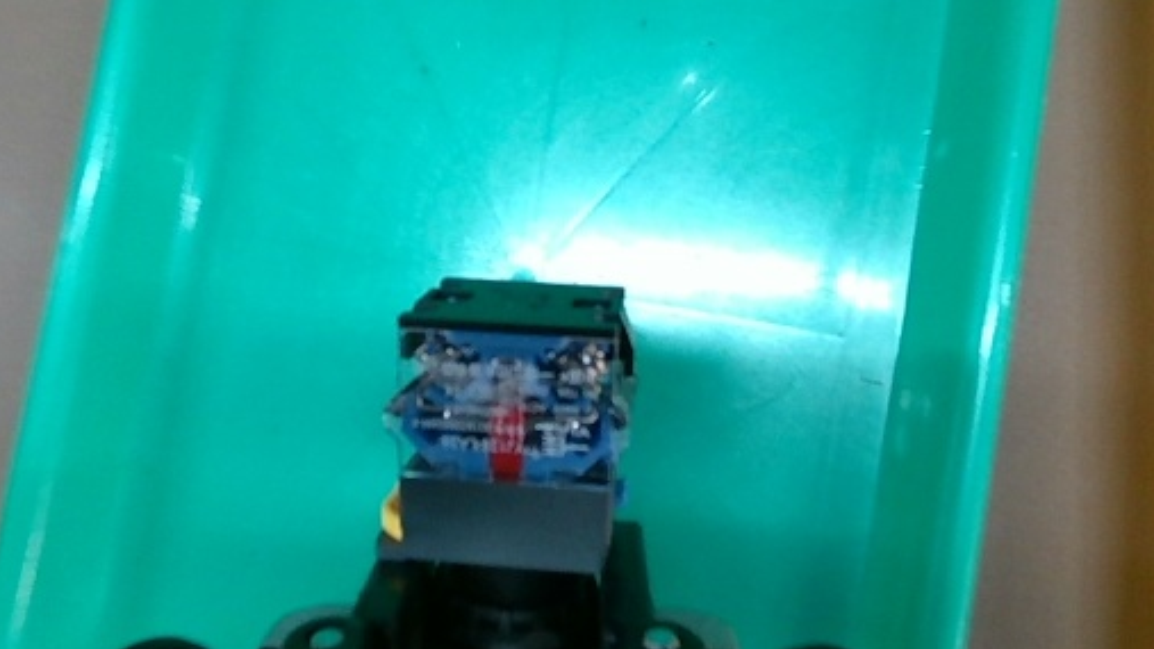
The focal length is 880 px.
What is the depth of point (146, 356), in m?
0.257
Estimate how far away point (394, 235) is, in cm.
25.6
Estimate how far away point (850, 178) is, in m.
0.246
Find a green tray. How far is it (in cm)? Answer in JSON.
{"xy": [656, 1], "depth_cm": 25.5}
